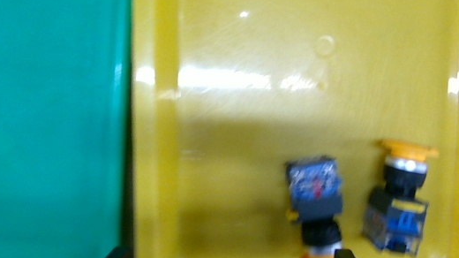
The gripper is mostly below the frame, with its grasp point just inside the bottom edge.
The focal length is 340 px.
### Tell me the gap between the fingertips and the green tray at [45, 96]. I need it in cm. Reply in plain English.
About 18.8 centimetres from the green tray at [45, 96].

